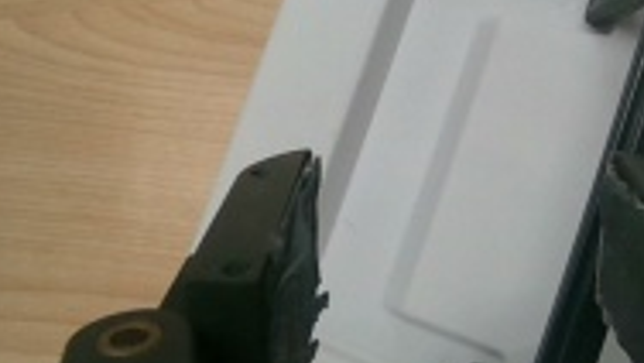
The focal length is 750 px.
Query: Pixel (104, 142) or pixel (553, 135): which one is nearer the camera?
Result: Pixel (553, 135)
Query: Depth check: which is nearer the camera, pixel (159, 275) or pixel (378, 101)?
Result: Pixel (378, 101)
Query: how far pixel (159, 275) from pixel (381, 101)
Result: 9.9 cm
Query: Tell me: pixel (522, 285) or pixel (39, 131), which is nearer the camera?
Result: Pixel (522, 285)
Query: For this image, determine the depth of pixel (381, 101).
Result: 19.9 cm
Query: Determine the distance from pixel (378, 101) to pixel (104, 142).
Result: 11.4 cm
